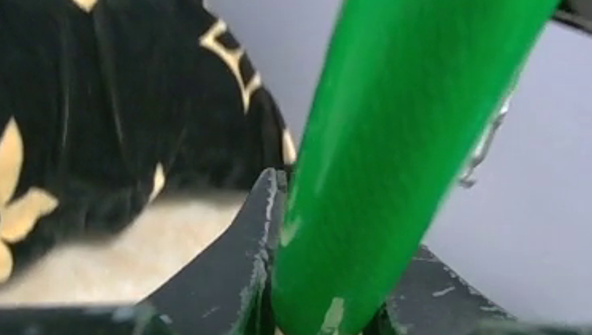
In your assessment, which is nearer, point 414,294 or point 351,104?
point 351,104

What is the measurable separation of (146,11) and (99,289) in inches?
11.19

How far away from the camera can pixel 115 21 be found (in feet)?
2.21

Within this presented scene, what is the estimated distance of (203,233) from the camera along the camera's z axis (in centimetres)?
80.1

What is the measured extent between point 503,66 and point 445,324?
0.113ft

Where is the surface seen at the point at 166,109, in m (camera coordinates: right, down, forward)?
(-0.133, -0.061, 0.718)

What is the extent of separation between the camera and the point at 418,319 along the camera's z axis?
0.260 feet

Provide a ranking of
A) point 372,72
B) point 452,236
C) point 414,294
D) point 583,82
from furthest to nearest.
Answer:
1. point 452,236
2. point 583,82
3. point 414,294
4. point 372,72

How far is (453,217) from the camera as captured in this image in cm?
92.3

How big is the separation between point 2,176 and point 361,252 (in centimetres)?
52.9

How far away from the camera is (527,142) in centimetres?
85.9

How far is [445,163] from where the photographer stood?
62 mm

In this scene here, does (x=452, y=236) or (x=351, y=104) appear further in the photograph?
(x=452, y=236)

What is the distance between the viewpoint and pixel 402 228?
6.9 centimetres

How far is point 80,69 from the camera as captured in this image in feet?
2.01

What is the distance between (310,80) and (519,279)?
15.42 inches

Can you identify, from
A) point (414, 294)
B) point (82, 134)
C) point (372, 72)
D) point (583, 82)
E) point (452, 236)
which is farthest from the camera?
point (452, 236)

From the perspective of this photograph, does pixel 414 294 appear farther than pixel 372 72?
Yes

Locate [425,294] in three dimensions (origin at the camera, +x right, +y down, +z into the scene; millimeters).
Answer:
(16, 16, 87)

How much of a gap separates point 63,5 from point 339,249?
0.62 metres

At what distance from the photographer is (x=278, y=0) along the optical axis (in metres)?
0.99

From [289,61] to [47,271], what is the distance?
19.07 inches

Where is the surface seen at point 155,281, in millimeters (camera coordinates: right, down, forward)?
(-137, 110, 694)
